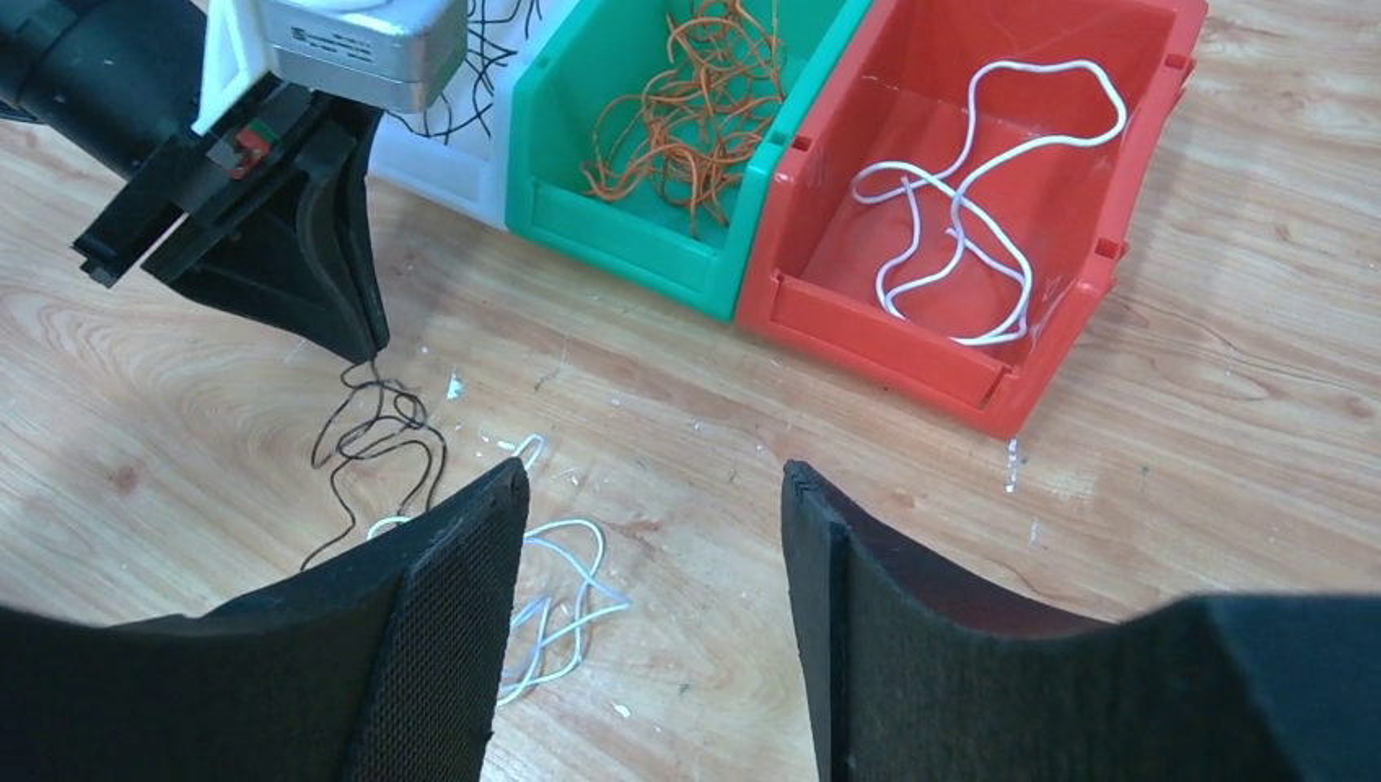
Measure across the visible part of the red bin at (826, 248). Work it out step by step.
Physical span: about 12.0 cm
Opposite edges: (820, 98), (1126, 231)
Span in the image = sqrt((1126 - 820)^2 + (231 - 98)^2) = 334 px
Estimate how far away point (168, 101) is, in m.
0.205
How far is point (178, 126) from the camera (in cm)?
20.7
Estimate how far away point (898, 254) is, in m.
0.325
